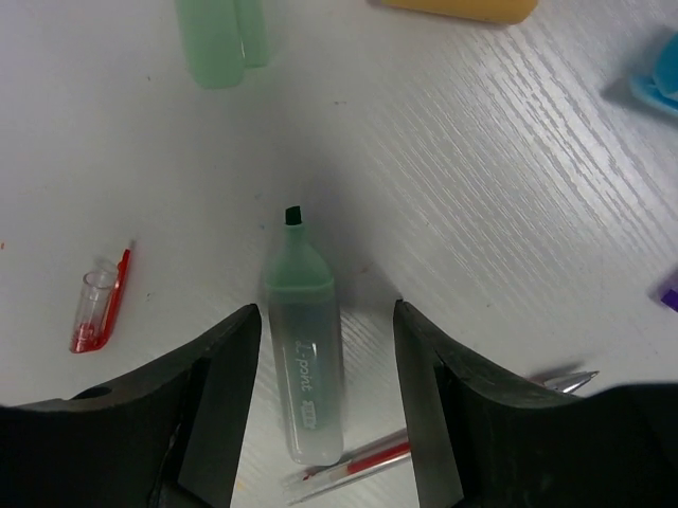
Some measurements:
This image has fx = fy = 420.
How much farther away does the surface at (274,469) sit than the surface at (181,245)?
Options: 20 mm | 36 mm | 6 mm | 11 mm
36 mm

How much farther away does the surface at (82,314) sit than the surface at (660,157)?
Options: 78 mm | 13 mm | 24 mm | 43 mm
43 mm

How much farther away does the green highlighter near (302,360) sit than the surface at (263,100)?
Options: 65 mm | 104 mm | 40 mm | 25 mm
25 mm

